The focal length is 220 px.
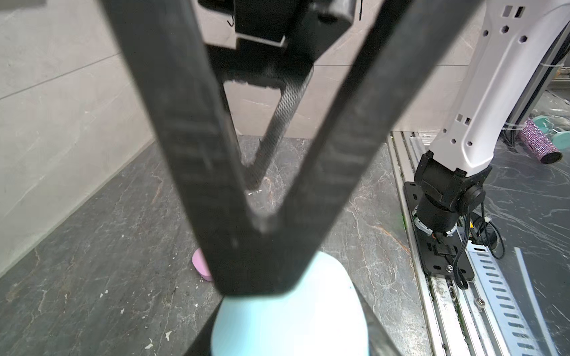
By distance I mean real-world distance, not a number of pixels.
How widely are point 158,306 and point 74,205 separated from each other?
38.6cm

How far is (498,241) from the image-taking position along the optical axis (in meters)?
0.380

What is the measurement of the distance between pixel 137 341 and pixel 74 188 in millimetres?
417

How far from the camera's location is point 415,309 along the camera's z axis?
0.321 metres

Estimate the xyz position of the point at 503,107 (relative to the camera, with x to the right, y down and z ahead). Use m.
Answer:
(0.246, -0.075, 0.241)

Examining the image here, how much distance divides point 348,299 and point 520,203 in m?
0.575

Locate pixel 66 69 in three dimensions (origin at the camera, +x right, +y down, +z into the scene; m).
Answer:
(-0.491, -0.228, 0.516)

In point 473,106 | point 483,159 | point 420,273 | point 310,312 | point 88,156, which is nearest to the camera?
point 310,312

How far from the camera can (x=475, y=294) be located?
1.071 ft

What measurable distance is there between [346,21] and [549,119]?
2.901 feet

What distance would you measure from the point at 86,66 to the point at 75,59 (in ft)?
0.081

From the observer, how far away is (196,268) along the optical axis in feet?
1.308

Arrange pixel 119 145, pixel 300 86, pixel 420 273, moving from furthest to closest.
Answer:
1. pixel 119 145
2. pixel 420 273
3. pixel 300 86

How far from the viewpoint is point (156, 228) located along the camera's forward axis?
1.541 feet

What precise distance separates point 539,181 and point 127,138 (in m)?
1.042

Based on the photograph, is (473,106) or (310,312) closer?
(310,312)

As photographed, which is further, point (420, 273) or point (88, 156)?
point (88, 156)

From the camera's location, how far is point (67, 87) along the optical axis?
0.522 metres

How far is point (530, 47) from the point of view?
20.1cm

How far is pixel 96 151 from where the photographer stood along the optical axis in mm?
597

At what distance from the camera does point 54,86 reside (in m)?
0.499

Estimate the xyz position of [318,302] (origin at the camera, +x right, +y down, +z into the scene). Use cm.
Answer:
(1.0, 3.4, 6.6)
